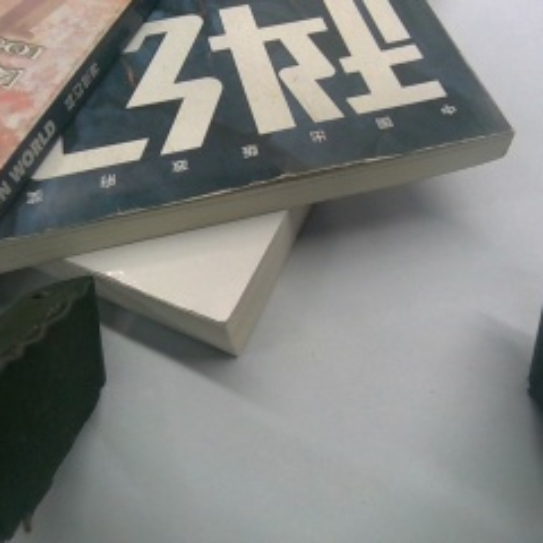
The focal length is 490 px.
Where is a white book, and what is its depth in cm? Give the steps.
Pixel: (191, 277)
Endpoints: (172, 236), (195, 338)
Apparent span = sqrt((195 - 172)^2 + (338 - 236)^2) = 105 px
True span ≈ 2.0 cm
Depth = focal length * true span / apparent span = 490 * 2.0 / 105 = 9.3 cm
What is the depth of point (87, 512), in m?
0.09
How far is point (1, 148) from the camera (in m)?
0.08
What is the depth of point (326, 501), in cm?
8.7
